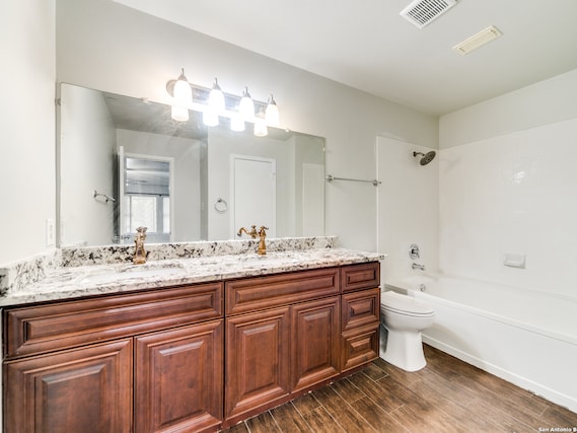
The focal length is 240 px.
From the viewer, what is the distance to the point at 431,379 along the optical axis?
1.64m

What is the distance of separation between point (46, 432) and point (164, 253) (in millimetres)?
849

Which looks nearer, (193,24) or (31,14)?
(31,14)

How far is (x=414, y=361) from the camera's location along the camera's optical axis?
177cm

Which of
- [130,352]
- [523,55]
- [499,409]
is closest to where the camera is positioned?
[130,352]

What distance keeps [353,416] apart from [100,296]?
1.44 m

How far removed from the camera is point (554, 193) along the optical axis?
2.03m

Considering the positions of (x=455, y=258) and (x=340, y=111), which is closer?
(x=340, y=111)

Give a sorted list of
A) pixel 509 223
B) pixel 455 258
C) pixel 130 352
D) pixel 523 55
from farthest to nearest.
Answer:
pixel 455 258
pixel 509 223
pixel 523 55
pixel 130 352

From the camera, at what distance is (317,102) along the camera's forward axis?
2.11 metres

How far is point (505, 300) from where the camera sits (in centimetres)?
221

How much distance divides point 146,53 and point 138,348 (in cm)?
166

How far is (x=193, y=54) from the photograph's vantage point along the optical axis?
1647 millimetres

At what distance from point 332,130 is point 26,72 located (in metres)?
1.88

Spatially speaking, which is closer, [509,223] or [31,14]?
[31,14]

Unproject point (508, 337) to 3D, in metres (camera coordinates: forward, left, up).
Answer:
(1.61, -1.58, -0.87)

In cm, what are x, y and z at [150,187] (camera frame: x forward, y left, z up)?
(158, 88, 19)

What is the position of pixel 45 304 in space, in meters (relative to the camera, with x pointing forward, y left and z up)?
(0.92, 0.88, -0.32)

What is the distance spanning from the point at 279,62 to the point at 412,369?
263cm

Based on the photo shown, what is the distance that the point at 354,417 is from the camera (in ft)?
4.40

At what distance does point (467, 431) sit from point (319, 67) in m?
2.64

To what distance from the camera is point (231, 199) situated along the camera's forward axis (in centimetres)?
181

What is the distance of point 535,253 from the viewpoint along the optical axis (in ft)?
7.00
